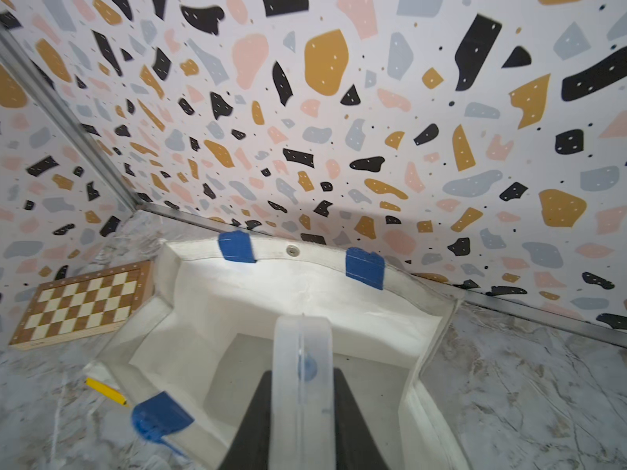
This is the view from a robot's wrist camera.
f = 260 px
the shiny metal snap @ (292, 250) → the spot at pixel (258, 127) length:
21.0 centimeters
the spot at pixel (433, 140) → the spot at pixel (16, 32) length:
69.1 centimeters
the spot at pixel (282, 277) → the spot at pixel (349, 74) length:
23.7 centimeters
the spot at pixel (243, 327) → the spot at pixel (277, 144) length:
28.4 centimeters
